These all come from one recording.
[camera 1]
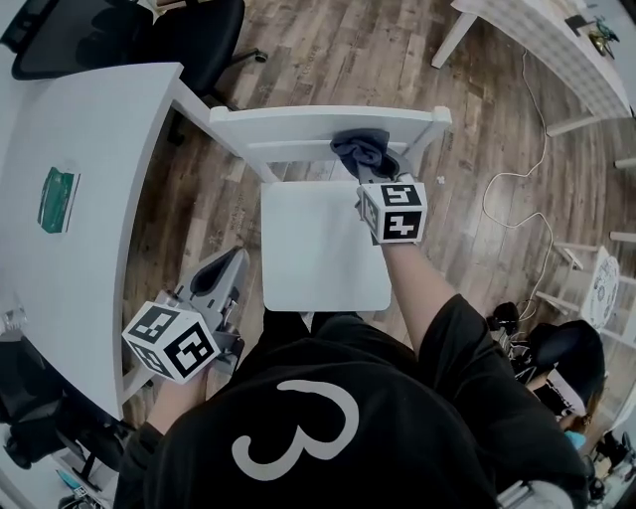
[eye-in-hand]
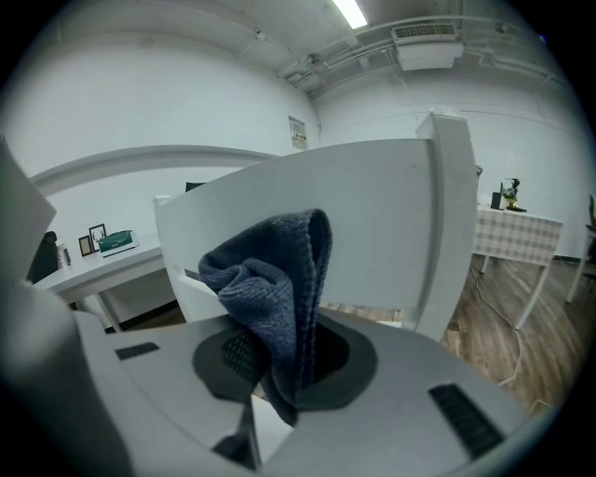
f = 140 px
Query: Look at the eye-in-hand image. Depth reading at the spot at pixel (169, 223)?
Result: 138 millimetres
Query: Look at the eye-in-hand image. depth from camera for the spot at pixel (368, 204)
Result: 69 millimetres
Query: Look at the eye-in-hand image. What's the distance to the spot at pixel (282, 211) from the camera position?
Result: 92 millimetres
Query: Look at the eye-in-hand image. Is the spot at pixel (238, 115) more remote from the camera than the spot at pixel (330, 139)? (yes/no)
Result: No
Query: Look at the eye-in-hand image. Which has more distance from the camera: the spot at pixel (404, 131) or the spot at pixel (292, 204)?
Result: The spot at pixel (404, 131)
